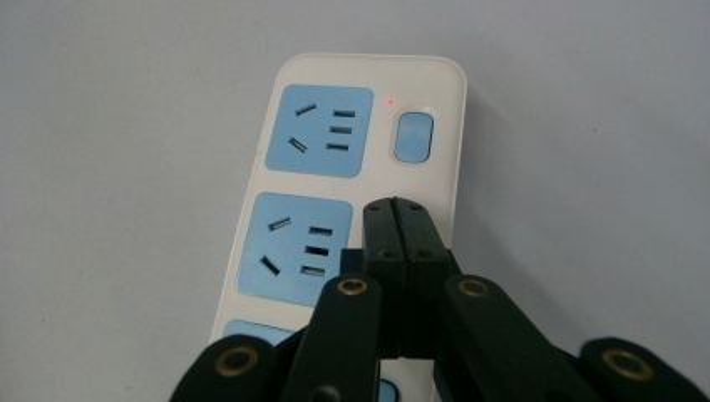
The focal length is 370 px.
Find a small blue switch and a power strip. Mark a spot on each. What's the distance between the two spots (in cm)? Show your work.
Small blue switch: at (416, 129), depth ≈ 12.0 cm
Power strip: at (360, 141), depth ≈ 12.2 cm
Gap in the image plane ≈ 1.8 cm
Depth gap = 12.2 - 12.0 = 0.2 cm
Straight-line distance = √(gap in the image plane² + depth gap²) = √(1.8² + 0.2²) = 1.8 cm
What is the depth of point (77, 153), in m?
0.182
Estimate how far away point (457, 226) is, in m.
0.138
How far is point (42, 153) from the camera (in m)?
0.187
